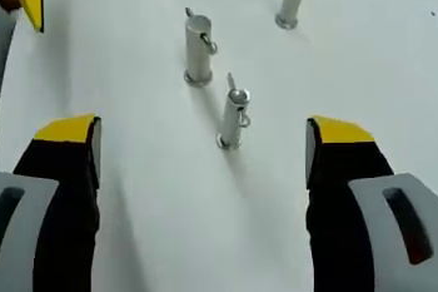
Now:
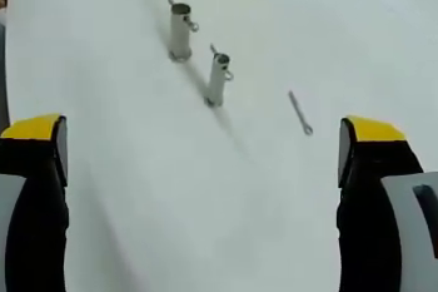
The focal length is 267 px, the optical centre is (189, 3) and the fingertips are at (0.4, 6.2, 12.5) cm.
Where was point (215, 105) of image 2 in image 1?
[230, 148]
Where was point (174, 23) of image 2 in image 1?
[190, 40]
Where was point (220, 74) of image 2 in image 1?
[235, 116]
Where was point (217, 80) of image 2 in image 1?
[231, 122]
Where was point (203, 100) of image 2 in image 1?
[216, 140]
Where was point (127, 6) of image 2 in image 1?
[146, 13]
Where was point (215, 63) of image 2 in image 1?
[230, 102]
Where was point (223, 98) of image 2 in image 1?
[238, 142]
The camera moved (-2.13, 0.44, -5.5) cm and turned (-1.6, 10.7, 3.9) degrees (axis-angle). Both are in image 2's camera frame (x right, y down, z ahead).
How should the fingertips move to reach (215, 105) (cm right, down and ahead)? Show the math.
Same point in image 1: (230, 148)
Lens distortion: too large to triangulate
Depth by eye ≈ 23.9 cm
Right of the camera ≈ 2.5 cm
Down from the camera ≈ 9.7 cm
From the fingertips = (right, down, depth) - fingertips = (2.5, 9.7, 23.9) - (0.4, 6.2, 12.5) = (2.1, 3.5, 11.4) cm
Would the fingertips close on that exact spot? no
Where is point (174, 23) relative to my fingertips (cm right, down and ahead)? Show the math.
Same point in image 1: (190, 40)
Lens distortion: small
Corrected for the turn = (190, 40) rotated by (1.6, -10.7, -3.9) degrees = (142, 35)
Disparity in x = 142 - 174 = -32 px
Pixels from centre = 142 - 189 = -47 px
Depth = (focal length × move right - pixels from centre × move ahead) / disparity = (267 × (-2.13) - (-47) × (-5.5)) / (-32) = (-568.71 - 258.5) / (-32) = -827.21 / (-32) = 25.9 cm
Right of the camera = (x - centre x) × depth / focal length = (174 - 189) × 25.9 / 267 = -1.5 cm
Down from the camera = (y - centre y) × depth / focal length = (23 - 3) × 25.9 / 267 = 1.9 cm
From the fingertips = (right, down, depth) - fingertips = (-1.5, 1.9, 25.9) - (0.4, 6.2, 12.5) = (-1.9, -4.3, 13.4) cm
Would the fingertips close on that exact spot? no
